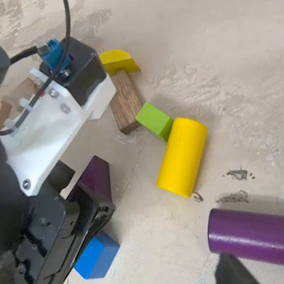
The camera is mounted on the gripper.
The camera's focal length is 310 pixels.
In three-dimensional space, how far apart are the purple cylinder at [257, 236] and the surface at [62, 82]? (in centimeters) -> 16.2 cm
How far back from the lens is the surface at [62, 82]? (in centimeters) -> 18.8 cm
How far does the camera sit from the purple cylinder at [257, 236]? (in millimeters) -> 225 mm
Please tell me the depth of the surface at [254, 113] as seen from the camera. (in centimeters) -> 27.5 cm
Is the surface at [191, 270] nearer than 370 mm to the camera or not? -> yes
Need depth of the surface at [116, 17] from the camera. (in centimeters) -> 36.6 cm
